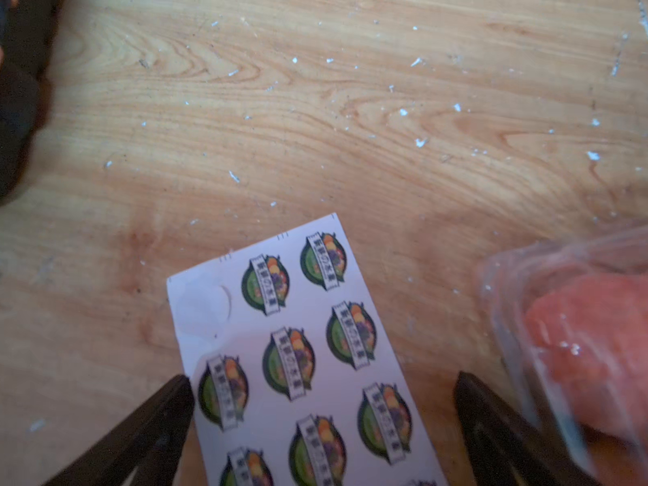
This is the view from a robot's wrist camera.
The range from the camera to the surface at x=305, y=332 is 10 centimeters.
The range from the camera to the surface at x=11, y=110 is 12 centimeters.
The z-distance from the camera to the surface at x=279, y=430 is 9 centimeters.
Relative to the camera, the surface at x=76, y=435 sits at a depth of 9 centimeters.
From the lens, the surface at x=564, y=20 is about 14 centimeters away.
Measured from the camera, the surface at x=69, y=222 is 11 centimeters away.
